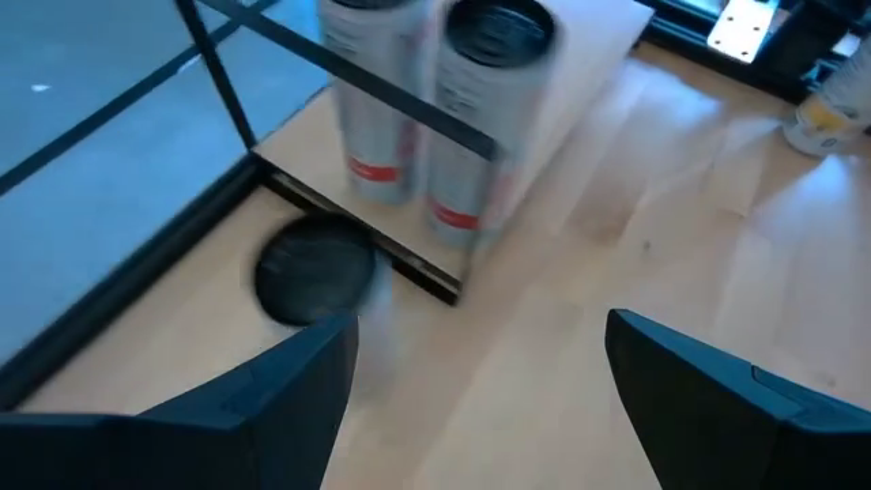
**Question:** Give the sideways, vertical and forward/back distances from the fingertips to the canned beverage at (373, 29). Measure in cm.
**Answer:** left: 4.1cm, up: 8.2cm and forward: 12.6cm

